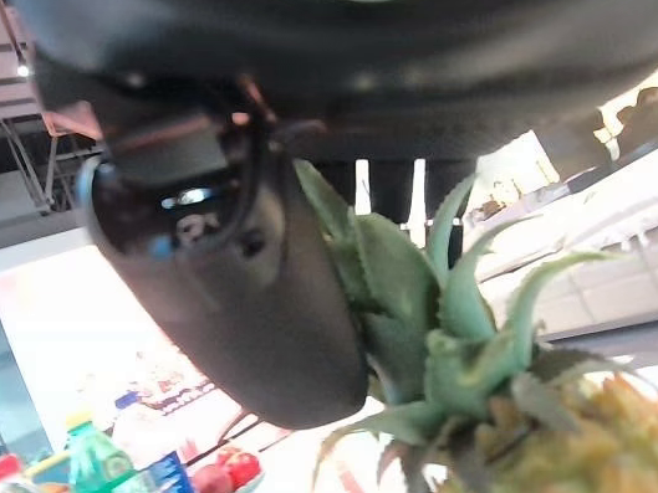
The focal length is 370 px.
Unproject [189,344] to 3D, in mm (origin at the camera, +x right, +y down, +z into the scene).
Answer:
(-28, 20, 75)

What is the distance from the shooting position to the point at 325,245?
7.7cm

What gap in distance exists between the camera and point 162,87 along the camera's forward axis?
5.4cm

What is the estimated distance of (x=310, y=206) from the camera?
7.3cm

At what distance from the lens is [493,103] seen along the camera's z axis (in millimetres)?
53

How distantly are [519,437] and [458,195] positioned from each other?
2.45 inches

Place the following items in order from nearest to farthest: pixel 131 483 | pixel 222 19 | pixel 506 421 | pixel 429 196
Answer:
pixel 222 19 < pixel 506 421 < pixel 429 196 < pixel 131 483

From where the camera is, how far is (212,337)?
0.243 feet

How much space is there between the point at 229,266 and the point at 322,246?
20 mm

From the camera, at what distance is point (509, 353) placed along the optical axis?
0.086m

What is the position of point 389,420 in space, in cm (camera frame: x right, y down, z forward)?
(1.5, 4.5, 9.3)

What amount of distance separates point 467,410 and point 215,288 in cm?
6.5

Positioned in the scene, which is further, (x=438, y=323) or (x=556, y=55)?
(x=438, y=323)

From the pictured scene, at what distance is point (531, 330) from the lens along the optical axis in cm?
9.1

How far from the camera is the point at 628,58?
0.047 metres

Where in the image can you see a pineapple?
(554, 463)

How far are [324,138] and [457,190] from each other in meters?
0.054

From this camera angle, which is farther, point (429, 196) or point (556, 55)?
point (429, 196)
